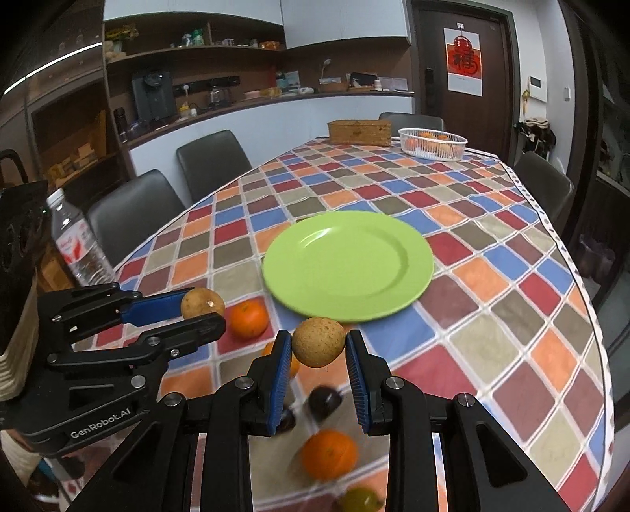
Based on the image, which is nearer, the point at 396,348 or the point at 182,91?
the point at 396,348

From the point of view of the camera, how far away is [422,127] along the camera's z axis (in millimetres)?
1009

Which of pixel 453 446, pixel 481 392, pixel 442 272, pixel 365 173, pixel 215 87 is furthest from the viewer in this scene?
pixel 215 87

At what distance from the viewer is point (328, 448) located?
130 millimetres

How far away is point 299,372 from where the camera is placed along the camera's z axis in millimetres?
211

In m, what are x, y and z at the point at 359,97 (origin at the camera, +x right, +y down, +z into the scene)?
(0.320, -1.372, 1.541)

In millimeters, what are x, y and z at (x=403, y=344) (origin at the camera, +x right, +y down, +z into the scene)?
(83, 71, 221)

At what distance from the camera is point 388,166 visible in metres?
0.631

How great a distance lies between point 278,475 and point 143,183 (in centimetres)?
99.0

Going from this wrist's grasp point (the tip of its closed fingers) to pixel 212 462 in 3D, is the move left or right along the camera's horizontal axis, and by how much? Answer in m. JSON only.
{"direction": "left", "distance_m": 0.028}

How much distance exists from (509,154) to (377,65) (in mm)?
1399

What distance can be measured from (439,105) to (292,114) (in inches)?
52.60

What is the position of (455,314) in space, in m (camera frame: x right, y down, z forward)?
(0.152, 0.048, 0.237)

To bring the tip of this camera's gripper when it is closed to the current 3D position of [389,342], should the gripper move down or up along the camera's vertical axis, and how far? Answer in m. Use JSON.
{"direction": "down", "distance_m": 0.033}

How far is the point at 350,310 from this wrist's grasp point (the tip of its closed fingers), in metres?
0.117

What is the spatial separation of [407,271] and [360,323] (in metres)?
0.090

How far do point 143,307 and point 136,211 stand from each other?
2.747 ft

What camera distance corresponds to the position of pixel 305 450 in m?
0.136

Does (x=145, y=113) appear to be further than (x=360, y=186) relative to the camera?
Yes

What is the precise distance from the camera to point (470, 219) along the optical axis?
381 millimetres

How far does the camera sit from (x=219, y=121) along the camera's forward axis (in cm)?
105.2

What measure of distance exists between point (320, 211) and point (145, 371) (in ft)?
1.333

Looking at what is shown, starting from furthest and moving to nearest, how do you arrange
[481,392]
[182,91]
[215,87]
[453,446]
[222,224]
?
[215,87]
[182,91]
[222,224]
[481,392]
[453,446]

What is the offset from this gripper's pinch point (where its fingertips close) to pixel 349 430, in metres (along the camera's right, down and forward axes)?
(0.024, 0.092, 0.036)

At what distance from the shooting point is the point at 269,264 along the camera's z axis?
307 mm

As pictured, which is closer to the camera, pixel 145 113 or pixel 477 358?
pixel 477 358

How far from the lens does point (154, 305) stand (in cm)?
13.1
